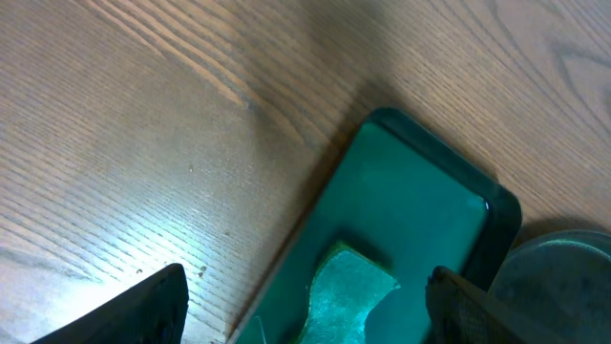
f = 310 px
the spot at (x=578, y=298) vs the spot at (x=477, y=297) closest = The spot at (x=477, y=297)
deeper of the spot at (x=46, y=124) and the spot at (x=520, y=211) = The spot at (x=520, y=211)
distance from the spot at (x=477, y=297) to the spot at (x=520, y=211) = 276 millimeters
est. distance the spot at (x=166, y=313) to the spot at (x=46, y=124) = 242 millimeters
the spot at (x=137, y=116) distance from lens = 256 millimeters
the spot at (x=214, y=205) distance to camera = 269 millimeters
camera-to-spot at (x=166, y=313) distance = 82 millimeters
